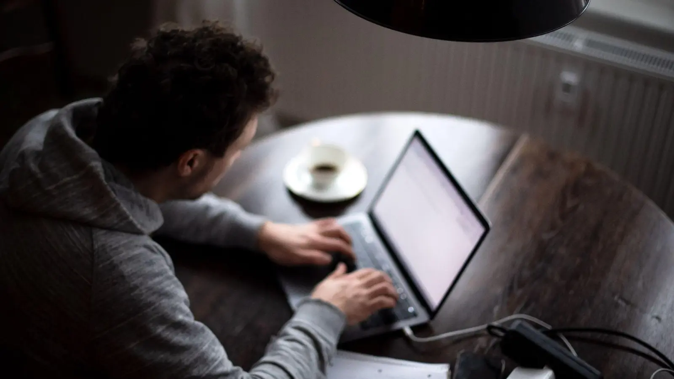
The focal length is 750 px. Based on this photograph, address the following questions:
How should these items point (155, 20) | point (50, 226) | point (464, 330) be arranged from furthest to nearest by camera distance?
1. point (155, 20)
2. point (464, 330)
3. point (50, 226)

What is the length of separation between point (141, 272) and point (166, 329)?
87 millimetres

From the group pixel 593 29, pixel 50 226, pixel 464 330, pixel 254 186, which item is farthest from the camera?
pixel 593 29

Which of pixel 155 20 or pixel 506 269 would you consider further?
pixel 155 20

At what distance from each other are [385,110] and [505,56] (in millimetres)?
466

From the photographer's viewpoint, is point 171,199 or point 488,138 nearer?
point 171,199

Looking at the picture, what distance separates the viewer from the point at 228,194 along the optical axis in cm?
151

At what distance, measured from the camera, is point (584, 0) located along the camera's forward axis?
32.0 inches

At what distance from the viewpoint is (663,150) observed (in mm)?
2014

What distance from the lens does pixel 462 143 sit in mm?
1620

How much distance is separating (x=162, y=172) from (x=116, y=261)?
0.18m

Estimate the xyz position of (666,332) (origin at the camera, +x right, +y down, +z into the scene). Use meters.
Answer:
(0.52, 0.23, 1.20)

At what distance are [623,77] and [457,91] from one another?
1.53 feet

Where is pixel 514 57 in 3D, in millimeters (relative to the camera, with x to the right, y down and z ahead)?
(489, -365, 2074)

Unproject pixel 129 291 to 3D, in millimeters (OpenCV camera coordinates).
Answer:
(-284, 139, 1030)

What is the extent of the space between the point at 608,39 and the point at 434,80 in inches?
19.5

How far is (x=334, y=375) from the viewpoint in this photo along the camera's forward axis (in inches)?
45.6

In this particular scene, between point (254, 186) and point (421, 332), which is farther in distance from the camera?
point (254, 186)

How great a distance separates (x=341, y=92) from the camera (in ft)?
8.01

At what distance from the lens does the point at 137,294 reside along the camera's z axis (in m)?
1.03

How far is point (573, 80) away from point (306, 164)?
35.1 inches

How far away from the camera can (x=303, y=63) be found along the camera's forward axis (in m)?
2.43

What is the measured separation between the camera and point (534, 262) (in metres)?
1.34
